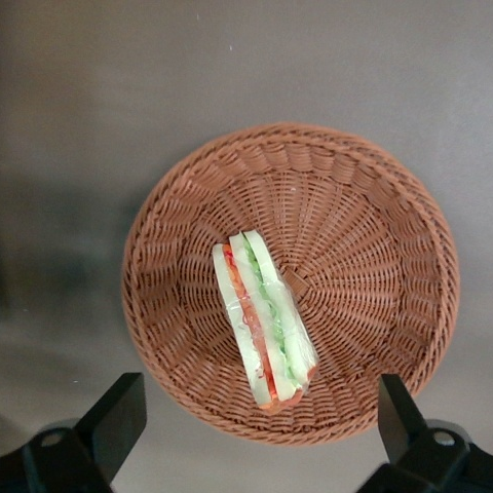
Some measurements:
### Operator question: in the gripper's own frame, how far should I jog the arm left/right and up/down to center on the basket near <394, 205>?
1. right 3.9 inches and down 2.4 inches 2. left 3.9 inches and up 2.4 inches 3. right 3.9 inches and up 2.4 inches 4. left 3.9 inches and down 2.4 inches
3

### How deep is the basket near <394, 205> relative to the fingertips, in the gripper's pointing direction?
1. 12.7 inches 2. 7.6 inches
2

